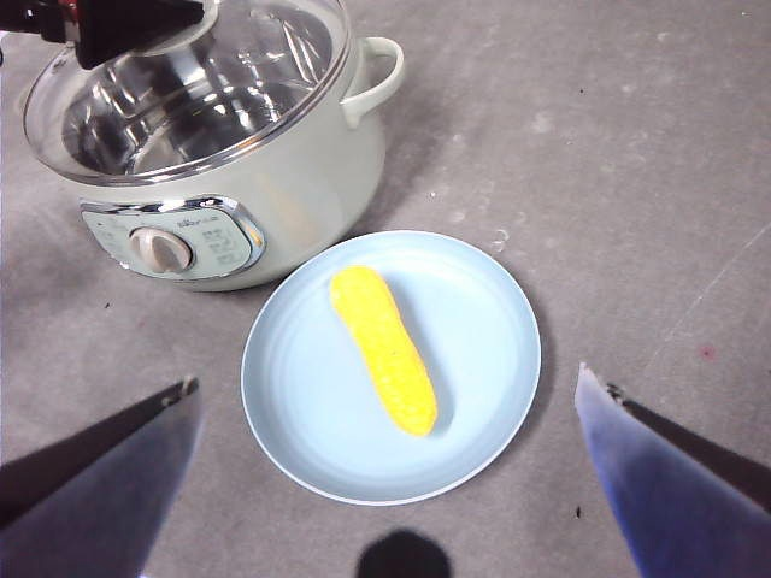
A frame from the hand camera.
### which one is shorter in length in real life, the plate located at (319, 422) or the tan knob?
tan knob

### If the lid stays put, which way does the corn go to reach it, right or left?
left

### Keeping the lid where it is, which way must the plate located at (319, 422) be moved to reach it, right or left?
left

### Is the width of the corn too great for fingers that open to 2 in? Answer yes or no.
No

